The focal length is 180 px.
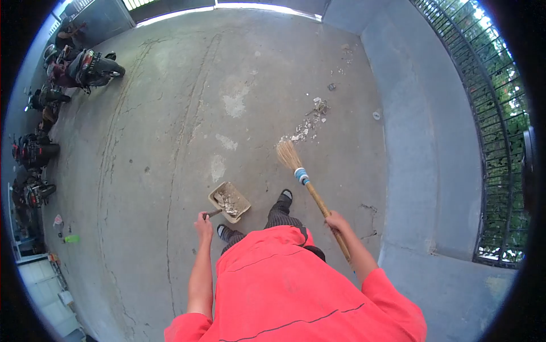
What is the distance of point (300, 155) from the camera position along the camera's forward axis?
144.6cm

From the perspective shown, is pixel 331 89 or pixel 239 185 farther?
pixel 331 89

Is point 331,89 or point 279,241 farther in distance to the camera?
point 331,89

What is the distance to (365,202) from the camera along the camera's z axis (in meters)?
1.450

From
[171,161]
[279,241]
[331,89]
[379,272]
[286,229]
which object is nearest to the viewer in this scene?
[379,272]

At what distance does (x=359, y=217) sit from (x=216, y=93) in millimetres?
1732

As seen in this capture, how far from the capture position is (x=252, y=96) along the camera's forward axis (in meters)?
1.438

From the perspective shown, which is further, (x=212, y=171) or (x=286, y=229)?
(x=212, y=171)

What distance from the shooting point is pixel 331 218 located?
592mm

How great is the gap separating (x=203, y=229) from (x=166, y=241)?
100.2 centimetres

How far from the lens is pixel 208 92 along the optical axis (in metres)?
1.409

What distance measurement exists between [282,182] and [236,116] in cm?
67.1

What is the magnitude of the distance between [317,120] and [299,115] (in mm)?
171

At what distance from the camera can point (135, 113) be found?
51.92 inches

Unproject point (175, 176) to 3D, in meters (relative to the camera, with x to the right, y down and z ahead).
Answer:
(-0.776, 0.040, 1.313)

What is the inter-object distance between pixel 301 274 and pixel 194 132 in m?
1.397

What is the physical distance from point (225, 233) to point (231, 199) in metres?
0.266

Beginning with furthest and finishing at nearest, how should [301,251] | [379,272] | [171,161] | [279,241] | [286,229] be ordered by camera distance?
1. [171,161]
2. [286,229]
3. [279,241]
4. [301,251]
5. [379,272]

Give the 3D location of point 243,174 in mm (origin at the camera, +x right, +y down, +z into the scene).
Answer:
(-194, 15, 1370)

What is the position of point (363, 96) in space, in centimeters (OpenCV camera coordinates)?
(101.2, -80.9, 155.3)

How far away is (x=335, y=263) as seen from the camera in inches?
50.72

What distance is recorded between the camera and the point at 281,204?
1.303 m

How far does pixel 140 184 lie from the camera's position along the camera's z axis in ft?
4.120
